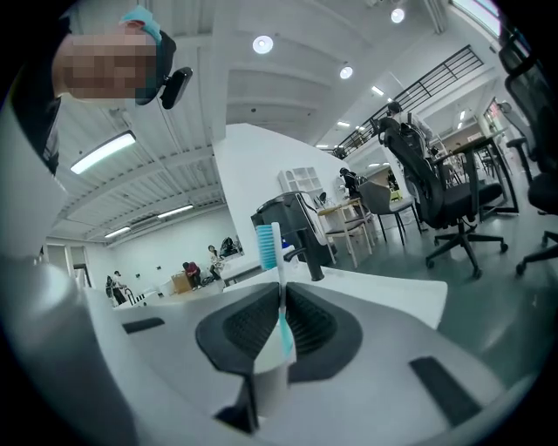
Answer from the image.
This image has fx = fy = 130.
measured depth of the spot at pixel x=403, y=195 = 13.9 ft
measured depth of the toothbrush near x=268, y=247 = 0.3 ft
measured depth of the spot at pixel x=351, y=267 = 4.3 ft
